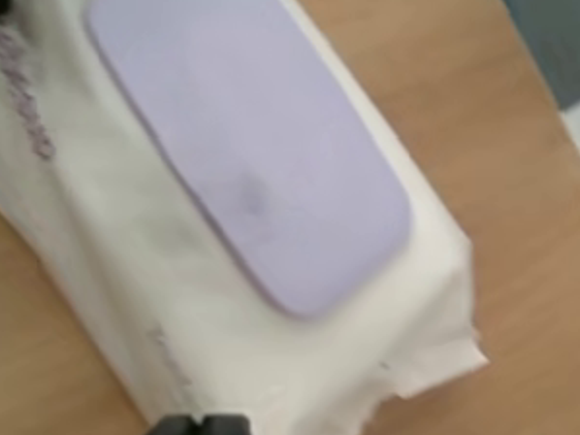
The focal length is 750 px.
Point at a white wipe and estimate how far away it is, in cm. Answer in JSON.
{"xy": [20, 94], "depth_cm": 21.1}
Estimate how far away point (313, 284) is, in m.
0.22
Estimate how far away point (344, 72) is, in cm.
25.6
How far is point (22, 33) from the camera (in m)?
0.21
